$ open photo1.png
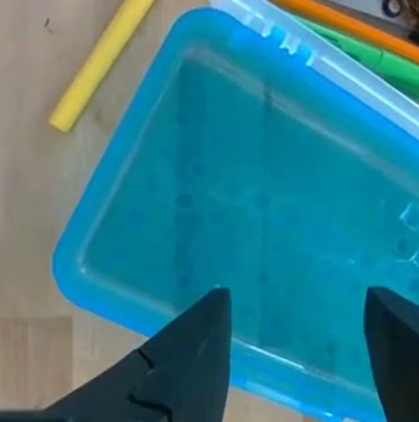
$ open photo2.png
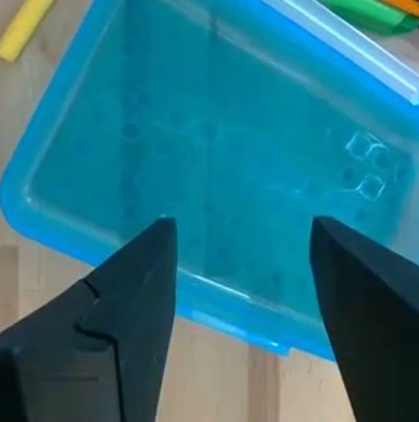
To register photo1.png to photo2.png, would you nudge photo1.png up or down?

up

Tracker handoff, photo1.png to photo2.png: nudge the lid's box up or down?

up

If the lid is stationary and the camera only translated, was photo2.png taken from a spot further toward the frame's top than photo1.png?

no

